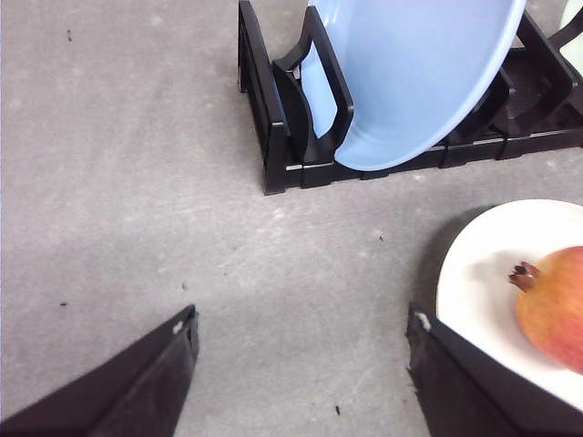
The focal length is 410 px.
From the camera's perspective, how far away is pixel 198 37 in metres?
0.396

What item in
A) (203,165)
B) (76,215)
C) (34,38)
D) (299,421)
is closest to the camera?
(299,421)

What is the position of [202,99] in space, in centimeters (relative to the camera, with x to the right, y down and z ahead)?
(-8.7, -10.3, 36.0)

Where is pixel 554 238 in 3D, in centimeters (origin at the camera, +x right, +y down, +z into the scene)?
(19.4, 1.6, 32.1)

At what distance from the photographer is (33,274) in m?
0.269

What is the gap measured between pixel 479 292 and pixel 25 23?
0.451 metres

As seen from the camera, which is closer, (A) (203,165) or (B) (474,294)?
(B) (474,294)

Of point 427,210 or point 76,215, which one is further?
point 427,210

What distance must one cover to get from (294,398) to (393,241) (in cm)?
13.4

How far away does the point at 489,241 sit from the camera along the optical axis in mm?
307

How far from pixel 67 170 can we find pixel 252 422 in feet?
0.729

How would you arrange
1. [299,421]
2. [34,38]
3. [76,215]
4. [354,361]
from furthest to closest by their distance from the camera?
1. [34,38]
2. [76,215]
3. [354,361]
4. [299,421]

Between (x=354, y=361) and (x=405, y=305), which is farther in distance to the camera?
(x=405, y=305)

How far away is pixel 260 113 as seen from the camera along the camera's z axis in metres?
0.317

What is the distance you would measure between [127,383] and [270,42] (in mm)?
383

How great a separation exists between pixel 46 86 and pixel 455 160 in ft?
1.142

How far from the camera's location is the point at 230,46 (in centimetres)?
39.6

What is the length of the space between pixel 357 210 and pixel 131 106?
206mm

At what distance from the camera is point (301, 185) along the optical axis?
12.91 inches

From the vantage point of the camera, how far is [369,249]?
31.1 centimetres

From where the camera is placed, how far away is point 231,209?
312mm

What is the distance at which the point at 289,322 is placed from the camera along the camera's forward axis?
27.6cm

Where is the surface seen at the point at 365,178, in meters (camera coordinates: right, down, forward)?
(0.051, -0.032, 0.340)
